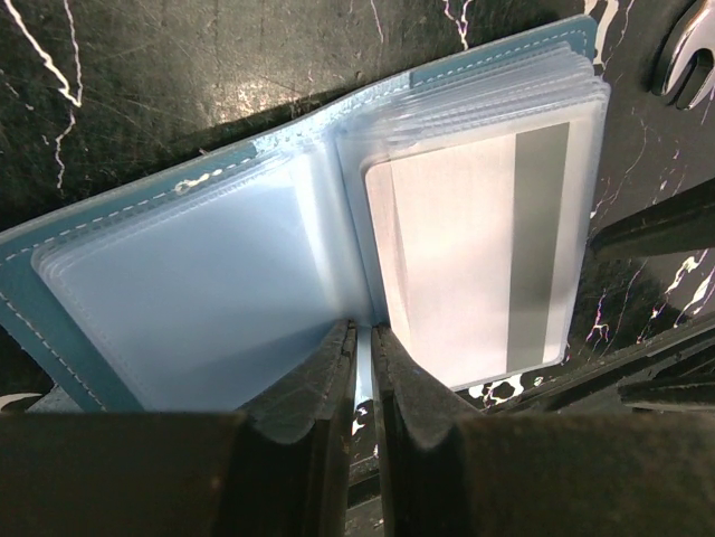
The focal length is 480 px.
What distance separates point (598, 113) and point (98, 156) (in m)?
0.108

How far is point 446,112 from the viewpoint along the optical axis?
108mm

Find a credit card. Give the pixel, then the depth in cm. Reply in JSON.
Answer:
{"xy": [463, 257], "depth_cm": 12.7}

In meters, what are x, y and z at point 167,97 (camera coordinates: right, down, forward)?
(-0.037, -0.034, 0.096)

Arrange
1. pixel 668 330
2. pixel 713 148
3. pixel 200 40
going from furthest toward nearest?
pixel 668 330
pixel 713 148
pixel 200 40

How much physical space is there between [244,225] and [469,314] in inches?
2.77

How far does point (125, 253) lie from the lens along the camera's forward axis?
100 millimetres

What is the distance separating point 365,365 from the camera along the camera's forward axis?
0.152 metres

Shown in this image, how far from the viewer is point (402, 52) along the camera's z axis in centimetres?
11.5

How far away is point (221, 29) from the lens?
94 millimetres

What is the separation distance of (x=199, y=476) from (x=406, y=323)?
4.20 inches

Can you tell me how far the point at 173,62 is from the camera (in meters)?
0.093

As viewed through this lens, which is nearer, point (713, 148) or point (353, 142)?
point (353, 142)

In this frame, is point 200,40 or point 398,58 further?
point 398,58

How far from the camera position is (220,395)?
5.01 inches

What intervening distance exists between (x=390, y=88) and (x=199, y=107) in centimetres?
4.4

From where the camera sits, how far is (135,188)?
9.8 centimetres

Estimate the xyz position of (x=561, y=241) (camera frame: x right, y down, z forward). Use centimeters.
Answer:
(5.6, -0.7, 13.1)
